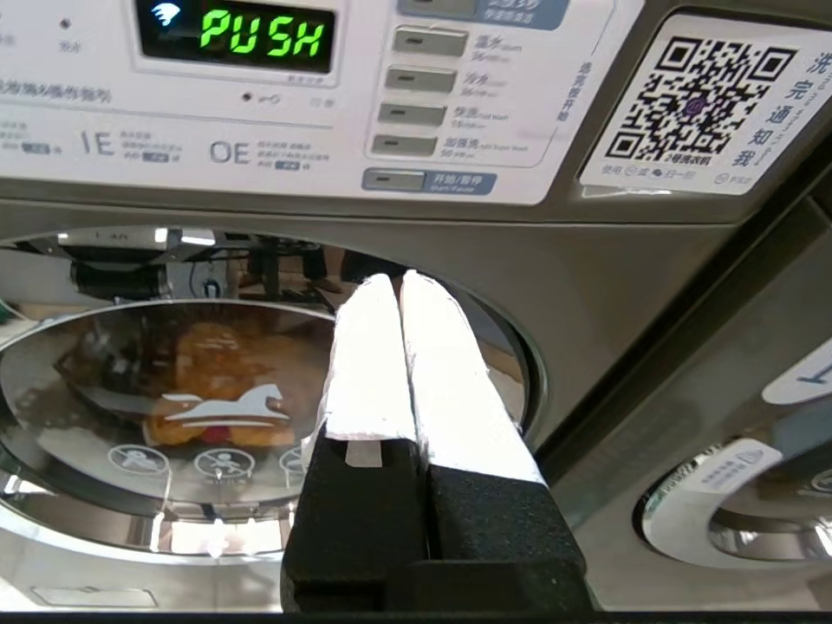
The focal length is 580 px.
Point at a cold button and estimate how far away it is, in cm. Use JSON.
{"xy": [416, 40], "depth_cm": 21.6}
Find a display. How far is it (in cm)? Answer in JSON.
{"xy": [212, 31], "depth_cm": 20.7}
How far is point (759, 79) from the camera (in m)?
0.251
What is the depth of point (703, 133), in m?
0.272
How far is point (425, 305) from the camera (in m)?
0.115
